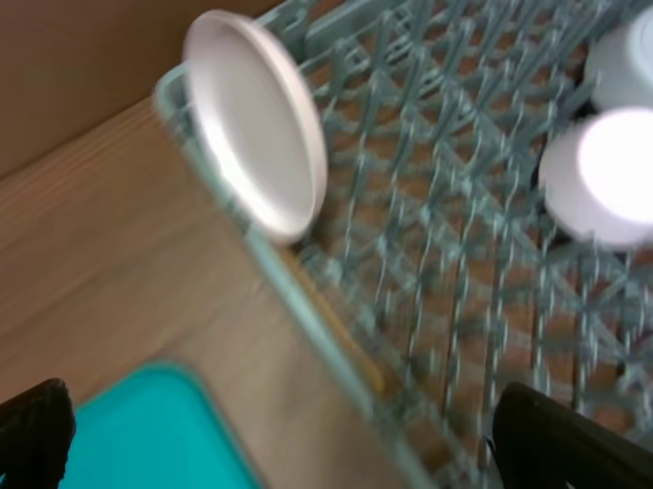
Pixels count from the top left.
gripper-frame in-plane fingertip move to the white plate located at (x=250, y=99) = left 1.1 in; up 1.1 in
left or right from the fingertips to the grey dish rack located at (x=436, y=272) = right
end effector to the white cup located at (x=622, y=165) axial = 10.9 in
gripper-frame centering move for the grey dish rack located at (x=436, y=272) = right 5.8 in; down 5.2 in
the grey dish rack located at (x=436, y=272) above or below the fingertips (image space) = above
